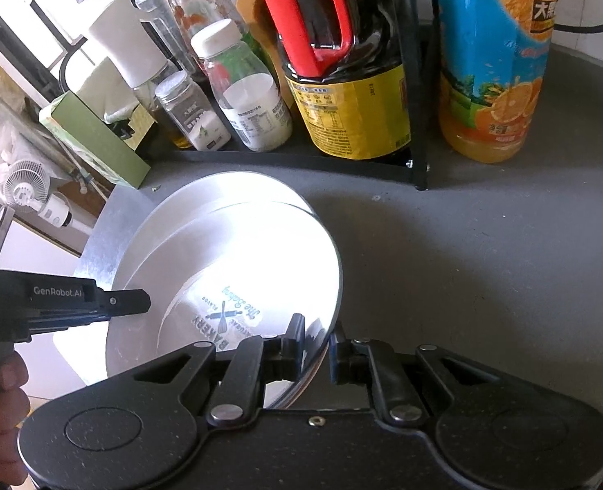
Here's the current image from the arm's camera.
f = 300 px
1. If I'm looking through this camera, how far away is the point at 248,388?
64 mm
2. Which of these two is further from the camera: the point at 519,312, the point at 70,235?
The point at 70,235
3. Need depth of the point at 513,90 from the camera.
142 mm
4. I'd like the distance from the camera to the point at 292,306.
171 mm
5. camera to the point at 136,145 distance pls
382 mm
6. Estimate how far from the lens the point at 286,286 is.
178 mm
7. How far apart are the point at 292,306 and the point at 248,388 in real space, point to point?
107 mm
